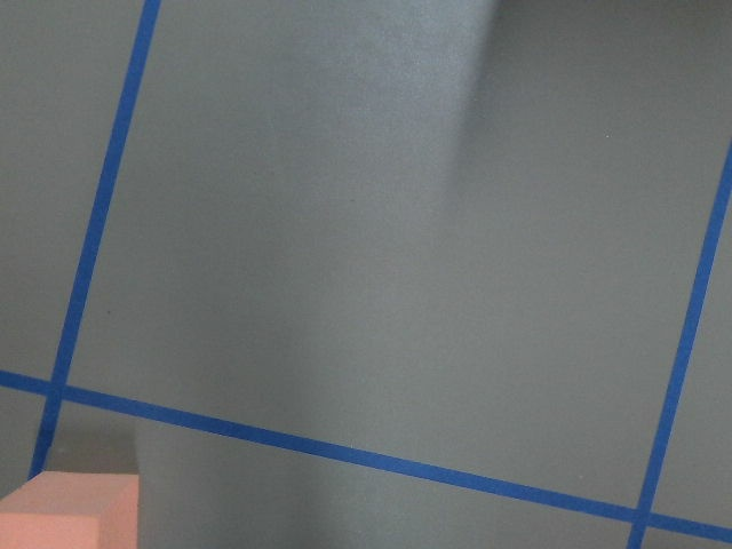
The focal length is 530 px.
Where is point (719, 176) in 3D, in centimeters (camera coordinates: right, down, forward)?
(24.2, -6.6, 36.0)

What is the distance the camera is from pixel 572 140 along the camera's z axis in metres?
0.35

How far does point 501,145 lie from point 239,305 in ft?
0.67

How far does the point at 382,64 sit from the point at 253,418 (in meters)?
0.25

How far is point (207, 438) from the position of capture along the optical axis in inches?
13.62

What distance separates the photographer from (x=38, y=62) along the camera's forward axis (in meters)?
0.33

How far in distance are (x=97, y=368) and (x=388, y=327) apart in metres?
0.19

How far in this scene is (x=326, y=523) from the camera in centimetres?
35.2

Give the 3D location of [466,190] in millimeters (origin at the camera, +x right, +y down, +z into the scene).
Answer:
(66, -55, 351)

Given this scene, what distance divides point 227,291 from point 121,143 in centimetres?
11.6

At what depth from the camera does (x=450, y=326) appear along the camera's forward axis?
1.157 ft

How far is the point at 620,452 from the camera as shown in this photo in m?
0.36

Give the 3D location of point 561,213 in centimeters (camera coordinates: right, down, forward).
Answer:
(13.1, -4.0, 35.5)

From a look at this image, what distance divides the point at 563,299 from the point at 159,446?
28.5cm

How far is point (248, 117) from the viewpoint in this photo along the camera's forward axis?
1.122ft

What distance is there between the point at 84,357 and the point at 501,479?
28.8 centimetres

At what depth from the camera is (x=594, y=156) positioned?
0.35 metres

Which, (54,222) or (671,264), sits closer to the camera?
(54,222)

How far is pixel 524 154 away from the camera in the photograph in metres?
0.35
